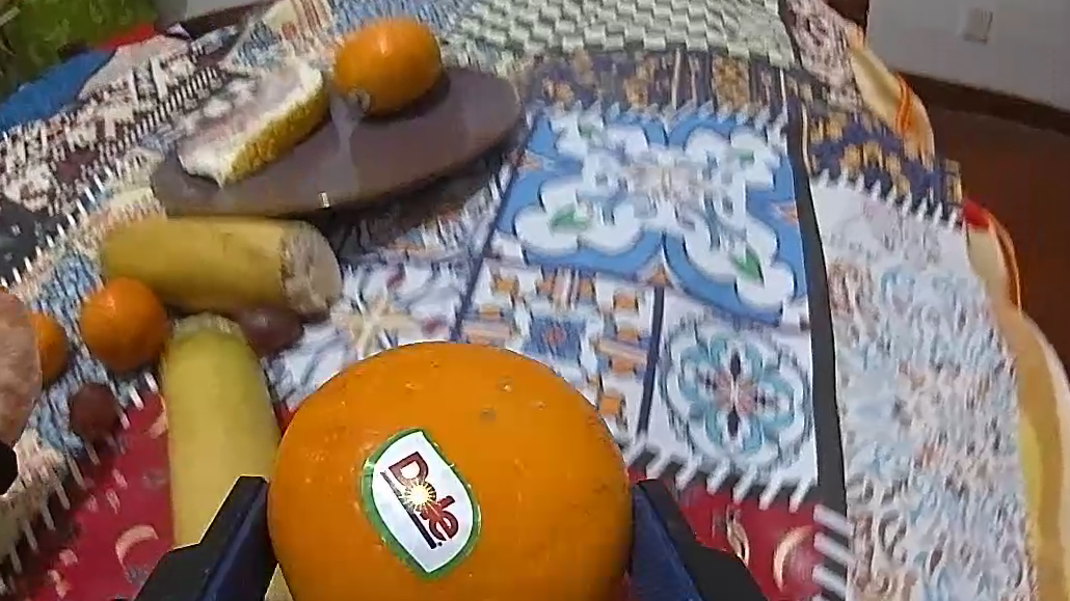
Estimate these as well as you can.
Operator: Keeping the camera still, which direction would the brown plate at x=351, y=159 have to move to be centred left-to-right in the image? Answer left or right.
Robot: right
Operator: The brown plate at x=351, y=159 doesn't move, so does the Dole sticker have to travel farther from the camera or closer to the camera to get to it?
Robot: farther
Operator: Is the Dole sticker narrow enough to go between the gripper's fingers at their full opening of 0.4 inches?
Robot: No
Operator: On screen, must the Dole sticker move down or up to reach the brown plate at x=351, y=159?
Robot: up
